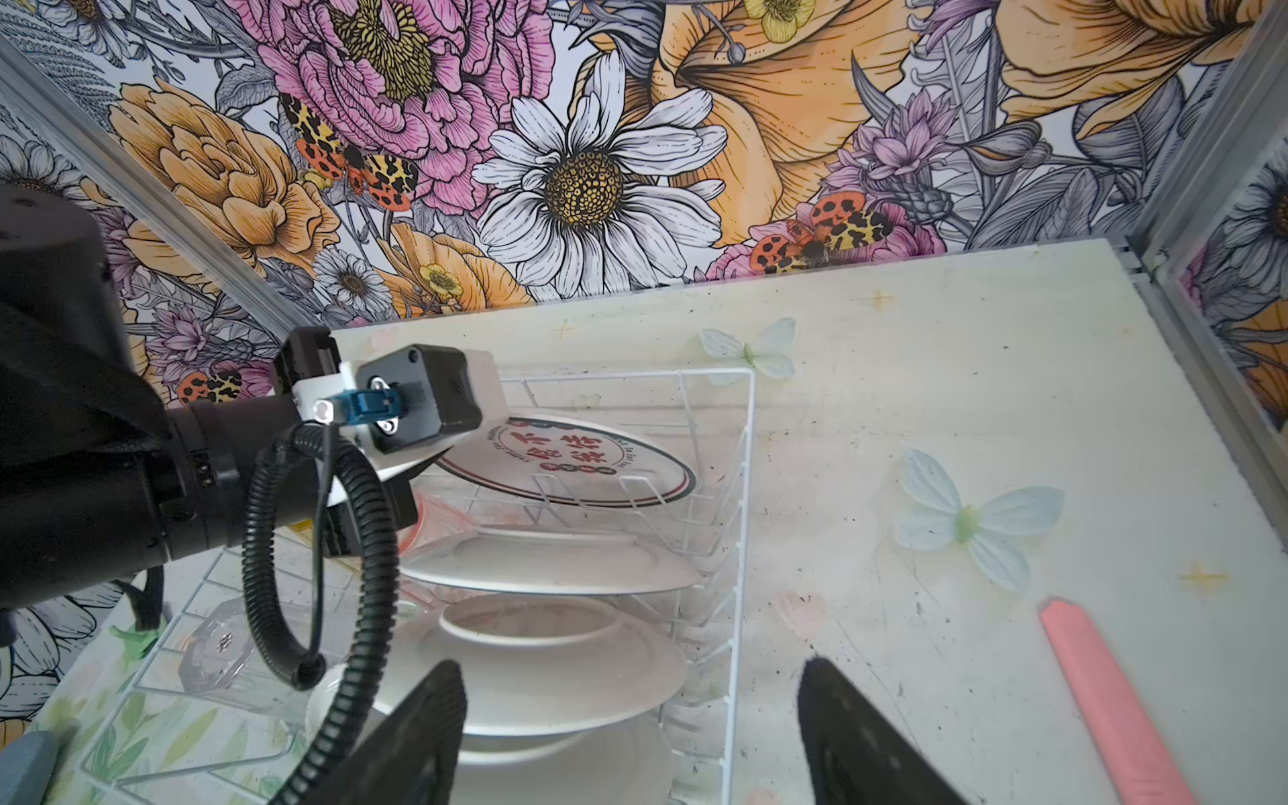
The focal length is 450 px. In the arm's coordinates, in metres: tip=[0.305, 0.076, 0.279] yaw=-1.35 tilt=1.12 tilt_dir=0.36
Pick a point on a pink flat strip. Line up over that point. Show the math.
Pink flat strip: at (1107, 703)
Going straight down, the gripper lands at: (743, 750)
Gap right in the picture: about 0.209 m
Gap up in the picture: about 0.016 m
Picture right, in the arm's axes = (cos(yaw), sin(yaw)) = (cos(-1.35), sin(-1.35)) = (0.219, -0.976)
Picture up, in the arm's axes = (-sin(yaw), cos(yaw)) = (0.976, 0.219)
Move = gap right * picture right + gap up * picture up = 0.209 * (0.219, -0.976) + 0.016 * (0.976, 0.219) = (0.061, -0.200) m
Target = tip + move = (0.305, 0.076) + (0.061, -0.200) = (0.366, -0.124) m
Distance to move = sqrt(0.061^2 + (-0.200)^2) = 0.209 m
Lined up to begin with (within 0.02 m)? 0.209 >= 0.02, so no
